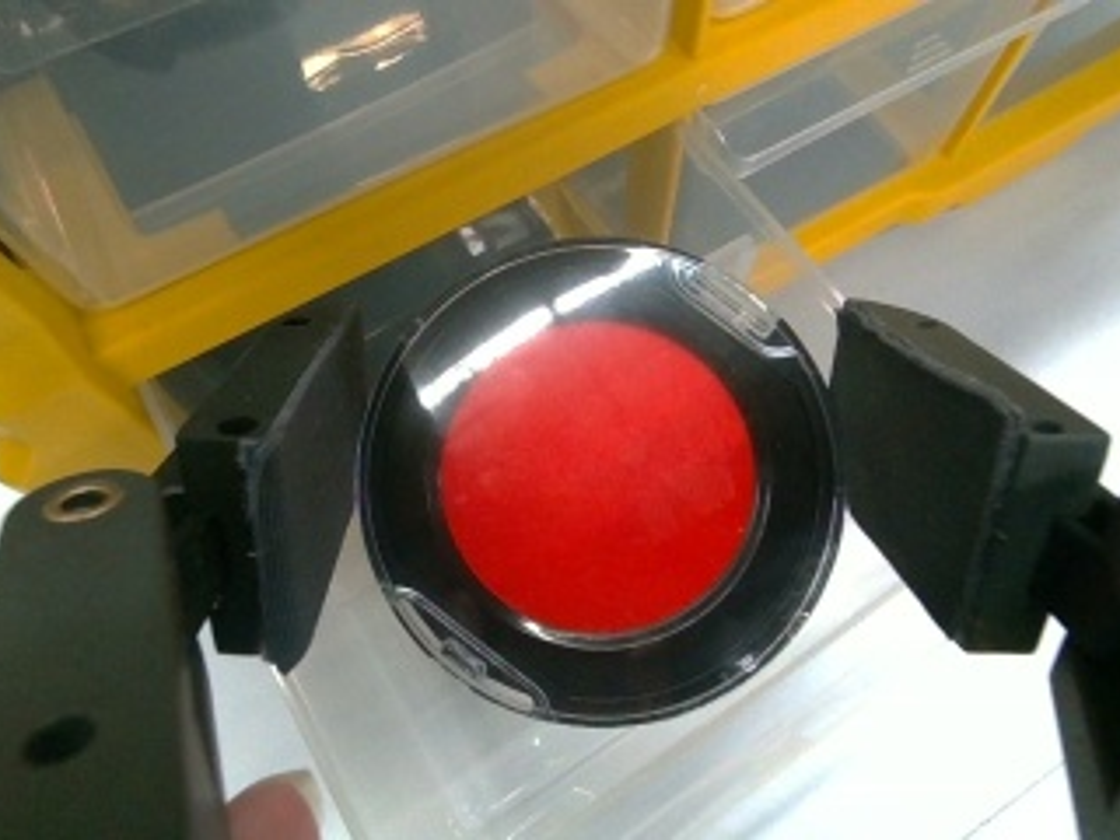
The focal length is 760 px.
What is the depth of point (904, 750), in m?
0.203
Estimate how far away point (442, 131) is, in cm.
13.4
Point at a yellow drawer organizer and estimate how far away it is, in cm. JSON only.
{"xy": [40, 355], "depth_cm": 10.9}
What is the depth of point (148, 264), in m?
0.120
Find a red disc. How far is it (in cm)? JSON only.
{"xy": [596, 460], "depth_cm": 8.9}
